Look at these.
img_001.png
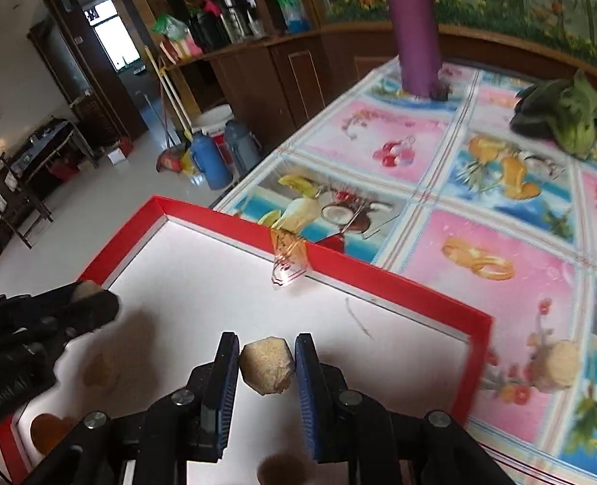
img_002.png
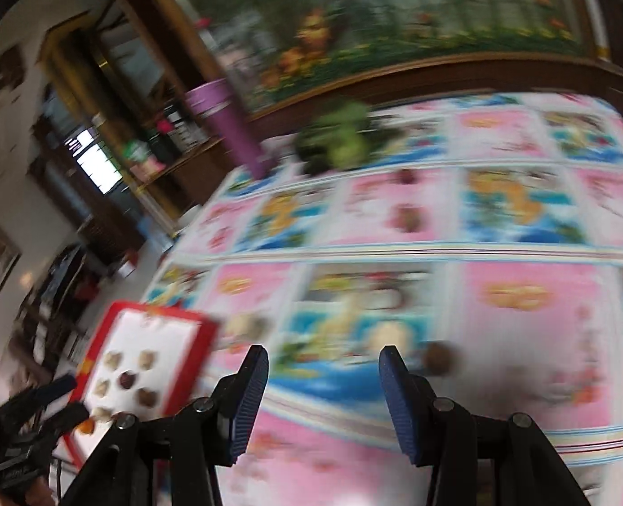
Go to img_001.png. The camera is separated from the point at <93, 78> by 230cm.
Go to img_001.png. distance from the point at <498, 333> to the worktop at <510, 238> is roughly 7cm
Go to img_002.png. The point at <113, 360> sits 31cm from the camera.
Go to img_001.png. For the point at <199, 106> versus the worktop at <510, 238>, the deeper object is the point at <199, 106>.
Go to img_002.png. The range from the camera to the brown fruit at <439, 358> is 16cm.
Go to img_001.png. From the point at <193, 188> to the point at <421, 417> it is 184cm.
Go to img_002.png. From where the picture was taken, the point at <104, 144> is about 161cm away.
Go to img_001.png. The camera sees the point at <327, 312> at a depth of 16cm.
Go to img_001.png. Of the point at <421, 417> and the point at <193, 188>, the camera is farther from the point at <193, 188>.
